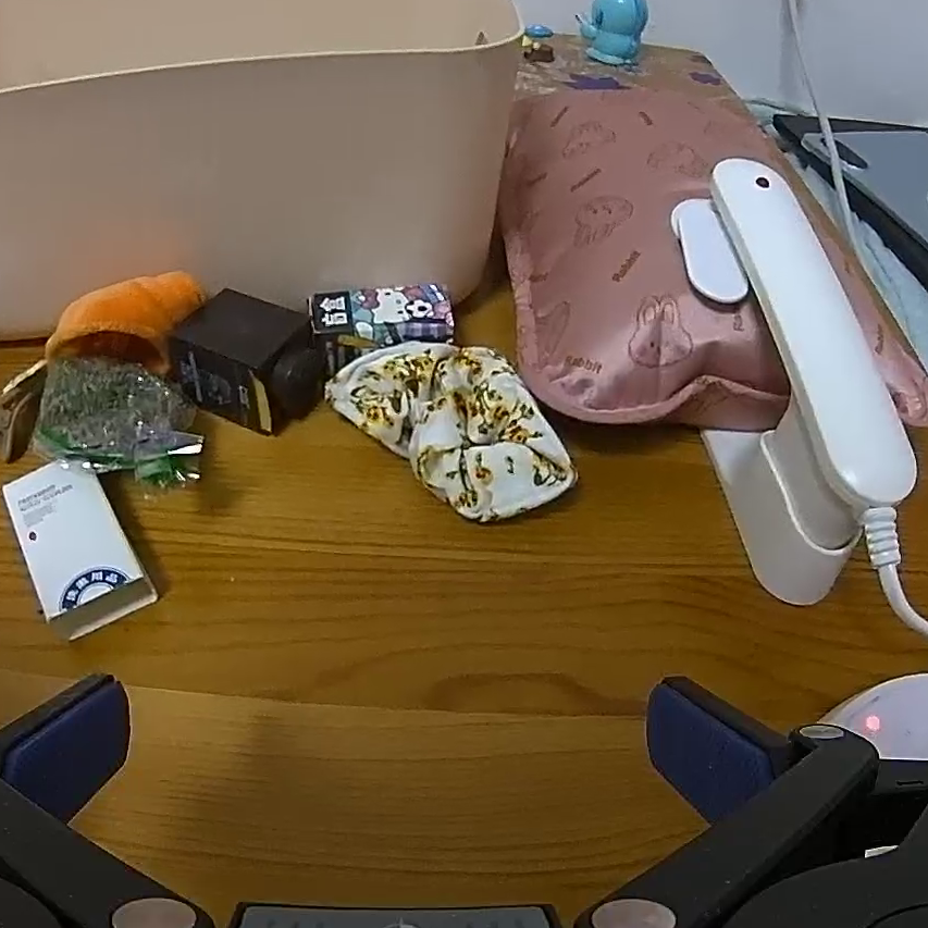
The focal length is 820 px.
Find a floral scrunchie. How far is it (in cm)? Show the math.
Location: (459, 428)
Edge pixels: (416, 475), (510, 363)
Size in the image = √((510 - 416)² + (475 - 363)²) = 146 px
True size ≈ 4.9 cm
Distance = focal length × true size / size in the image = 820 × 4.9 / 146 = 27.5 cm
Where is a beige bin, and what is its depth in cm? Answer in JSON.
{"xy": [185, 133], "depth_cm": 24.3}
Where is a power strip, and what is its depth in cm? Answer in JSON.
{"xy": [919, 710], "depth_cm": 17.6}
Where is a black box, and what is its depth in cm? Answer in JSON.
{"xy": [242, 369], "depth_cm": 26.6}
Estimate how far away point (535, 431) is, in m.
0.25
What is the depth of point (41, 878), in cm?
6.1
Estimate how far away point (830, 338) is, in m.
0.21
